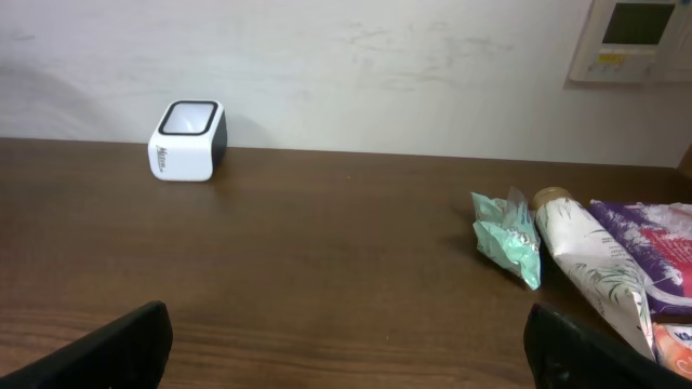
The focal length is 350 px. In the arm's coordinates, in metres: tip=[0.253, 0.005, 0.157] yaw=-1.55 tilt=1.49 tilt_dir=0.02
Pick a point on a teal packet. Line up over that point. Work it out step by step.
Teal packet: pixel (507, 237)
Spot straight below the gripper: below the picture
Gap right in the picture ≈ 0.166 m
Gap up in the picture ≈ 0.217 m
Picture right, in the arm's axes = (cos(yaw), sin(yaw)) = (cos(-1.55), sin(-1.55)) = (0.021, -1.000)
Picture up, in the arm's axes = (-sin(yaw), cos(yaw)) = (1.000, 0.021)
Move = gap right × picture right + gap up × picture up = 0.166 × (0.021, -1.000) + 0.217 × (1.000, 0.021) = (0.220, -0.161) m
Target = tip + move = (0.253, 0.005) + (0.220, -0.161) = (0.473, -0.156) m
Length of the move = √(0.220² + (-0.161)²) = 0.273 m
Lined up to begin with (within 0.02 m)? 0.273 ≥ 0.02, so no
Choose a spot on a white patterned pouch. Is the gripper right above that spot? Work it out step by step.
White patterned pouch: pixel (589, 259)
Spot straight below the gripper: below the picture
Gap right in the picture ≈ 0.239 m
Gap up in the picture ≈ 0.196 m
Picture right, in the arm's axes = (cos(yaw), sin(yaw)) = (cos(-1.55), sin(-1.55)) = (0.021, -1.000)
Picture up, in the arm's axes = (-sin(yaw), cos(yaw)) = (1.000, 0.021)
Move = gap right × picture right + gap up × picture up = 0.239 × (0.021, -1.000) + 0.196 × (1.000, 0.021) = (0.201, -0.235) m
Target = tip + move = (0.253, 0.005) + (0.201, -0.235) = (0.454, -0.230) m
Length of the move = √(0.201² + (-0.235)²) = 0.309 m
Lined up (within 0.02 m)? 0.309 ≥ 0.02, so no
